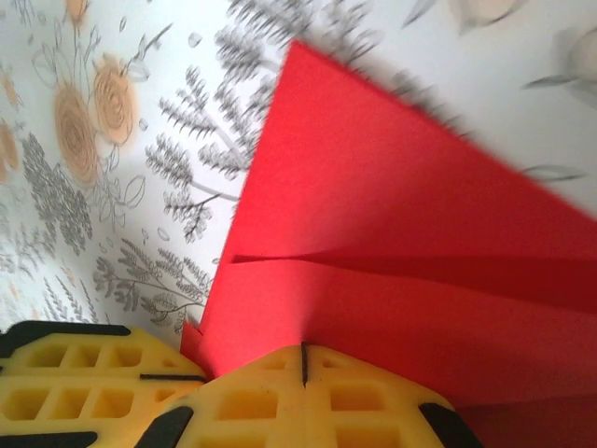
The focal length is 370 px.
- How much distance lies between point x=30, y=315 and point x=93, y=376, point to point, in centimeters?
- Approx. 25.3 centimeters.
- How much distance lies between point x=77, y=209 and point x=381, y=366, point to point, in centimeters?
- Approx. 16.1 centimeters.
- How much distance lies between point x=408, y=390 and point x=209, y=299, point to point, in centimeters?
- Approx. 7.0 centimeters.
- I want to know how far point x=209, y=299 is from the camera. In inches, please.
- Approx. 4.6 inches.
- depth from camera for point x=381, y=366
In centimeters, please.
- Approx. 7.7 centimeters.
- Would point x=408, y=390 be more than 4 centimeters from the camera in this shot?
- Yes.
